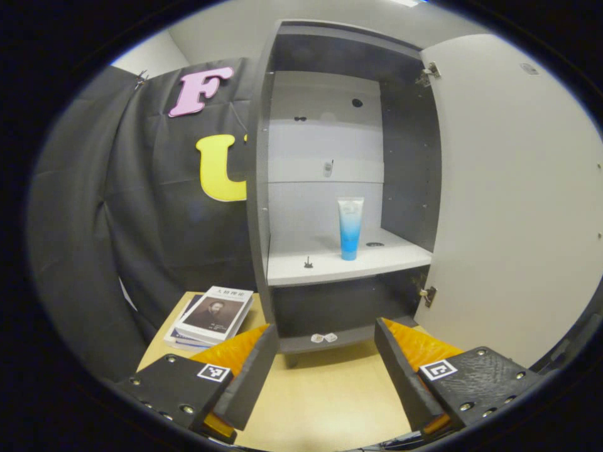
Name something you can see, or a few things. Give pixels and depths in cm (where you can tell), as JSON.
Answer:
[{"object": "cabinet", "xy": [262, 188]}, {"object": "white shelf", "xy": [325, 267], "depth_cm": 39.0}, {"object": "wooden table", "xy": [325, 401]}]

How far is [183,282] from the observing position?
2.831 ft

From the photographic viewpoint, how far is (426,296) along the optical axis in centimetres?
39.2

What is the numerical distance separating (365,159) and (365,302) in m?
0.53

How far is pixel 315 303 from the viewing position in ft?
1.90

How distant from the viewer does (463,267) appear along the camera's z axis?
0.29 m

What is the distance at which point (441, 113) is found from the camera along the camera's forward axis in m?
0.29

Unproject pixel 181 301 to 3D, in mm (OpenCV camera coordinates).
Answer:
(-599, 405, 790)

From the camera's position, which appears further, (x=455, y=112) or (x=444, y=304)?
(x=444, y=304)

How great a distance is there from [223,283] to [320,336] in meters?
0.65

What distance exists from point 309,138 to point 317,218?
290 mm

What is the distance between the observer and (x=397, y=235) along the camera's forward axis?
1.853 feet

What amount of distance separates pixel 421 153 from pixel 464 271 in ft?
1.10

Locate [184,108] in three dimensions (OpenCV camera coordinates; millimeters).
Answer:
(-623, -676, 727)

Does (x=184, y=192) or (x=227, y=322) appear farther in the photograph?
(x=184, y=192)

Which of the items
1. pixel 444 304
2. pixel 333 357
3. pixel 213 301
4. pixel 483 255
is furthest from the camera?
pixel 213 301

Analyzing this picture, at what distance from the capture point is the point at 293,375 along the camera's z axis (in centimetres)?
41.7

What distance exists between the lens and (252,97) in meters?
0.25
